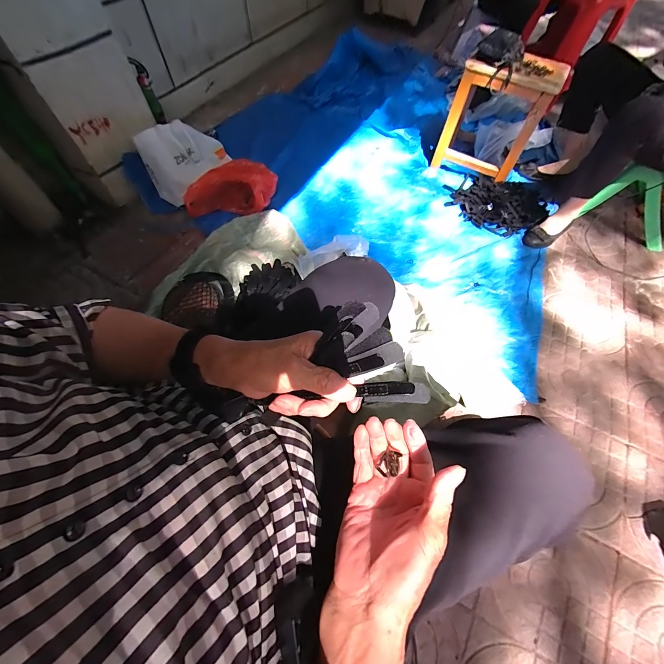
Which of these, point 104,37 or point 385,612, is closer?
point 385,612

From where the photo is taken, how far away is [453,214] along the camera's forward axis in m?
1.185

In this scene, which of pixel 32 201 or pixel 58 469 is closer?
pixel 58 469

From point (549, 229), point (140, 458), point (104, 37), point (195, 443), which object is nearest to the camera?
point (140, 458)

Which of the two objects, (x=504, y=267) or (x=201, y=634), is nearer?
(x=201, y=634)

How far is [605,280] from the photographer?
1.039 metres

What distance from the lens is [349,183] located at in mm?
1246

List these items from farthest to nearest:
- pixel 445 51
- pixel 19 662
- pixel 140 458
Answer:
pixel 445 51, pixel 140 458, pixel 19 662

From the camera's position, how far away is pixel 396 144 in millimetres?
1375

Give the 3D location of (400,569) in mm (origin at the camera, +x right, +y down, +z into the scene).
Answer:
(45, 156, 195)

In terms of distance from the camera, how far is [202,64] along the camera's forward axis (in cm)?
133.9

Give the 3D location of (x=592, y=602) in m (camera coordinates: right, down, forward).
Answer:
(0.529, 0.550, 0.605)

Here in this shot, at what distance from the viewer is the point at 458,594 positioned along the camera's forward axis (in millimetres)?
281

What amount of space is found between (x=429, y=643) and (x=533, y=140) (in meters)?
1.581

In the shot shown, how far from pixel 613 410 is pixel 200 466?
3.305 ft

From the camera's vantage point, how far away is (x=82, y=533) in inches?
7.37

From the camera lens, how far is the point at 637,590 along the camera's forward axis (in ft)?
1.998

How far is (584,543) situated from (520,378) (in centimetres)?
37.6

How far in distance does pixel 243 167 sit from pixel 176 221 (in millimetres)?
320

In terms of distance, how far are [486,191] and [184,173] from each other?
3.798 feet

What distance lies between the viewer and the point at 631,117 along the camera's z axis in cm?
77.8

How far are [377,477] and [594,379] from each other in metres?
0.890

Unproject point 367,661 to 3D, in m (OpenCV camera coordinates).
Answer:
(0.022, 0.208, 0.188)
